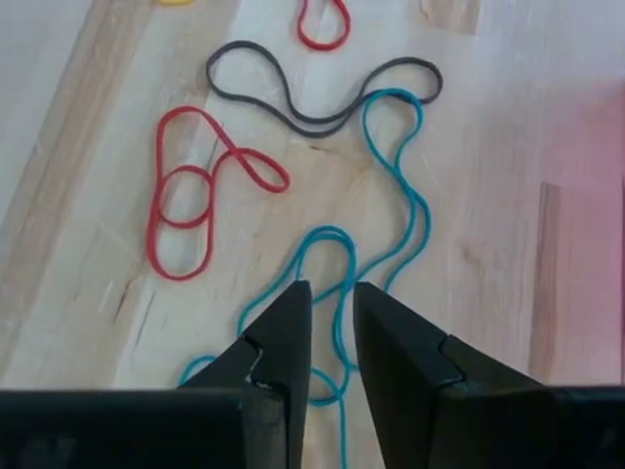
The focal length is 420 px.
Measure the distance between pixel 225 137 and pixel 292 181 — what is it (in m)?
0.039

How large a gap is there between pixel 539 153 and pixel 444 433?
0.204 metres

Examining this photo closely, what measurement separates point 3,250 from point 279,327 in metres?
0.170

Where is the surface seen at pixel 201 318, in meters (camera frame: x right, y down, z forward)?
(-0.049, 0.037, 0.186)

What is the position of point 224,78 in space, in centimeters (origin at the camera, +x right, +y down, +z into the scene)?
(-4.6, -8.0, 21.8)

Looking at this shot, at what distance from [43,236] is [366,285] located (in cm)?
15.9

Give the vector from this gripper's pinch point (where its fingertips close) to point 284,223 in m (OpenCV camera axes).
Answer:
(-0.021, -0.023, 0.091)

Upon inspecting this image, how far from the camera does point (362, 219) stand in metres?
0.205

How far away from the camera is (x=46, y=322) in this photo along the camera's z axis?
0.587 feet

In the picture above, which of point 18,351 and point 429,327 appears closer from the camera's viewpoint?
point 429,327

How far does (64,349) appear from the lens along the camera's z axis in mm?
177

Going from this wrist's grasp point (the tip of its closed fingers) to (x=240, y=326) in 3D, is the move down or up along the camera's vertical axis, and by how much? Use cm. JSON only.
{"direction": "down", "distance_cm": 2.2}

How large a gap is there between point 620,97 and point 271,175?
0.201 metres

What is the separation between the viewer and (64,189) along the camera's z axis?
19.5cm

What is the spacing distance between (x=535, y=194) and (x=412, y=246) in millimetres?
72

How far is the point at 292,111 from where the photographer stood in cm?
21.5

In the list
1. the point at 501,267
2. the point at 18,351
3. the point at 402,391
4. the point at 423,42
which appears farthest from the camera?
the point at 423,42

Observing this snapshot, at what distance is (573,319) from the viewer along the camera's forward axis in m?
0.202

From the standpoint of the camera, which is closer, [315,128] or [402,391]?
[402,391]

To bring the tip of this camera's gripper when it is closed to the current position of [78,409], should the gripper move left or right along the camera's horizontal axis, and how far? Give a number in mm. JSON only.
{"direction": "left", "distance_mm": 27}

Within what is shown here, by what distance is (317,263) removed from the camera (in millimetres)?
197

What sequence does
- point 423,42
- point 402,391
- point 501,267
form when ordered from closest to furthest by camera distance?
point 402,391, point 501,267, point 423,42

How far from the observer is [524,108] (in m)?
0.230

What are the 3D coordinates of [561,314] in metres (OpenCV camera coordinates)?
(0.117, 0.038, 0.202)

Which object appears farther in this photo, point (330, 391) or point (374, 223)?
point (374, 223)

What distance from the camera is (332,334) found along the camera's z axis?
0.189m

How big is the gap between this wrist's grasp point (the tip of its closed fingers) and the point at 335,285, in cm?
8.5
